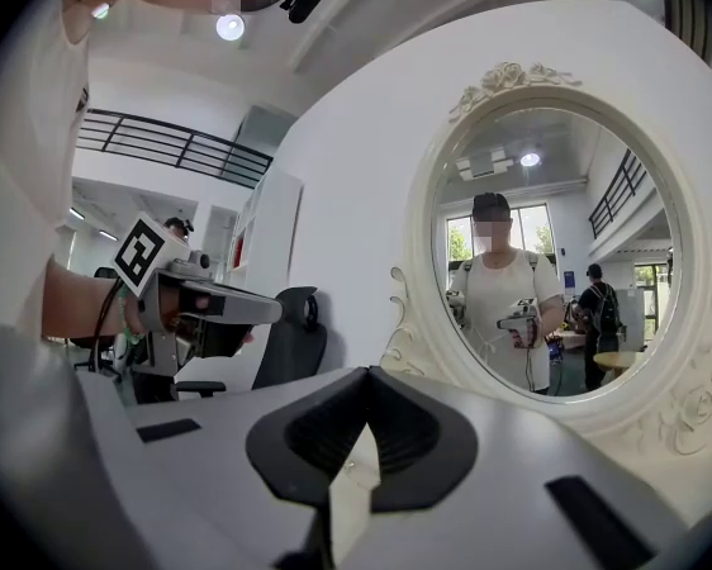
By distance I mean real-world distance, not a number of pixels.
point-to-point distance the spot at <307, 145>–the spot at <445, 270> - 1741 millimeters.
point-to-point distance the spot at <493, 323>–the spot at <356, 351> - 435 millimeters.
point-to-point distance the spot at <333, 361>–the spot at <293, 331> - 217 millimeters.
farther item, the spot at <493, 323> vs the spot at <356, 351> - The spot at <356, 351>.
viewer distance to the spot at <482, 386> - 241 millimeters.
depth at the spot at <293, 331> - 783 millimeters.
